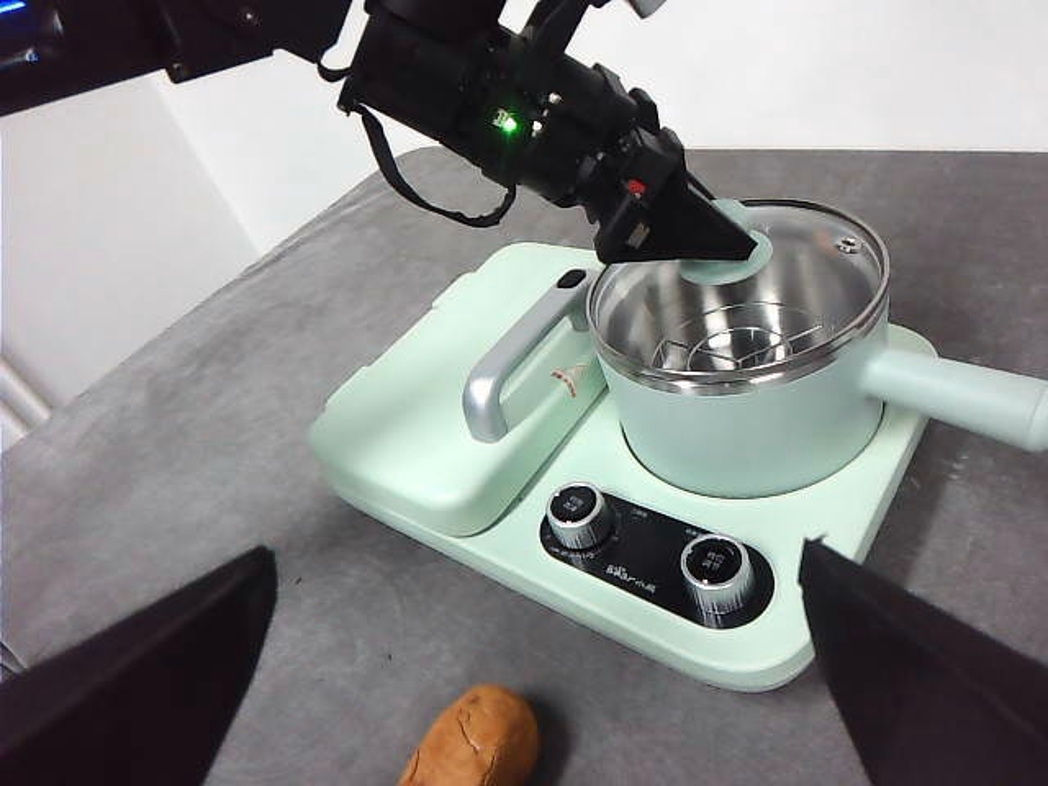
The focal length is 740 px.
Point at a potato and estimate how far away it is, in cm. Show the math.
Location: (474, 742)
Opposite edges: (424, 735), (539, 735)
Size in pixels = 539 − 424 = 115 px
True size ≈ 5.8 cm
Distance from the camera = focal length × true size / size in pixels = 740 × 5.8 / 115 = 37.3 cm
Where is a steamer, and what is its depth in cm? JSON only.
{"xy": [745, 418], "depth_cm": 36.4}
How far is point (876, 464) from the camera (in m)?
0.397
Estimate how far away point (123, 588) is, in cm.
57.4
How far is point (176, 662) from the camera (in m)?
0.094
